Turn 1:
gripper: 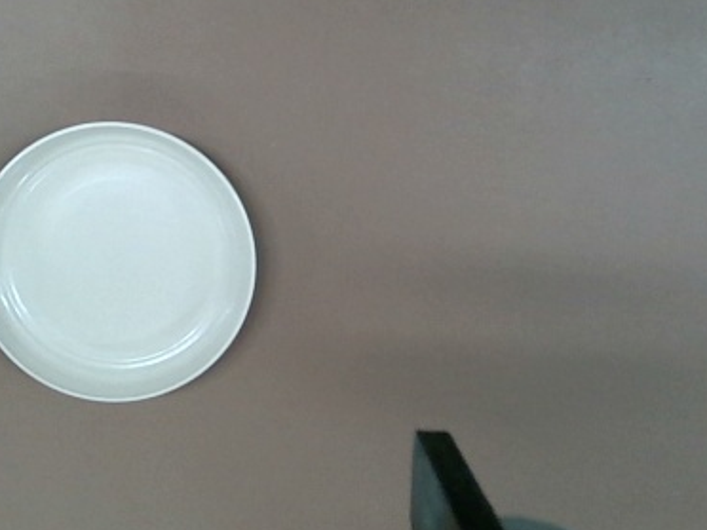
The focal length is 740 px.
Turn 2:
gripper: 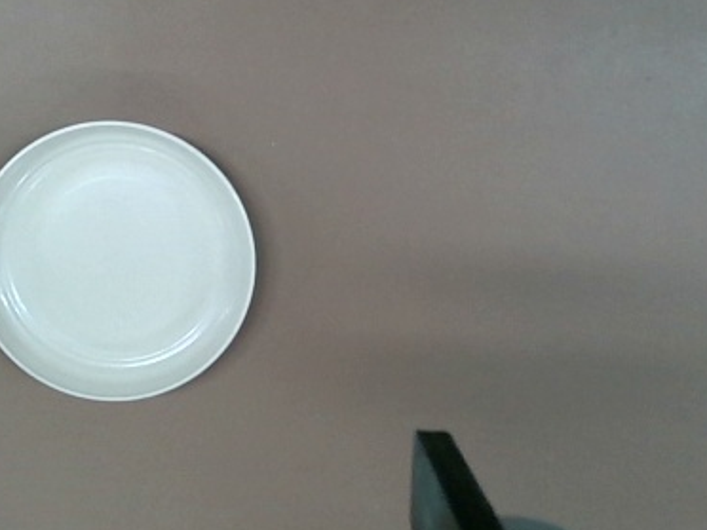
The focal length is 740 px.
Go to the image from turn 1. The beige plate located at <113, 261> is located 377 millimetres from the end effector's fingertips.
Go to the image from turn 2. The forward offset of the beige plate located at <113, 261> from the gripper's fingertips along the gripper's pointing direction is 365 millimetres.
